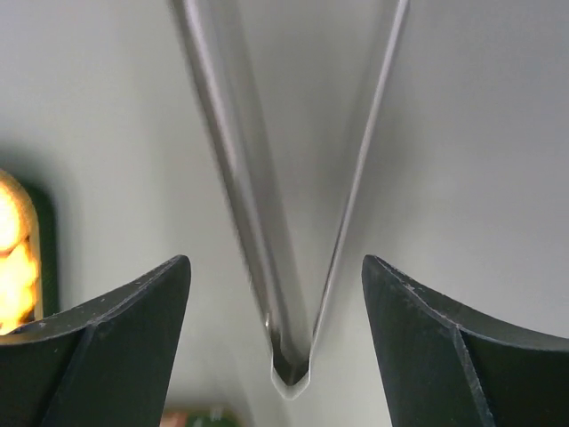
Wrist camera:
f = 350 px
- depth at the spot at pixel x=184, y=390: 24.1 cm
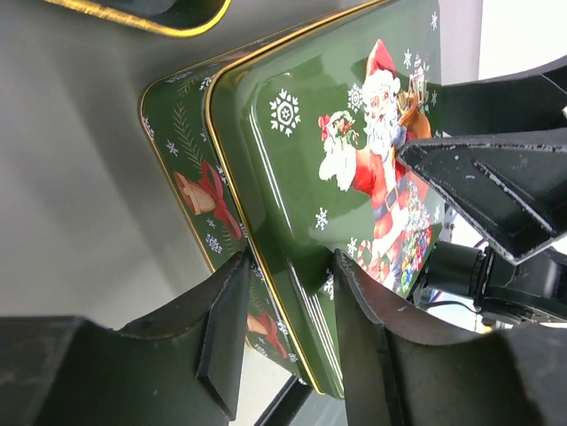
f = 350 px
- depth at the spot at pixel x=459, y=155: 16.6 cm
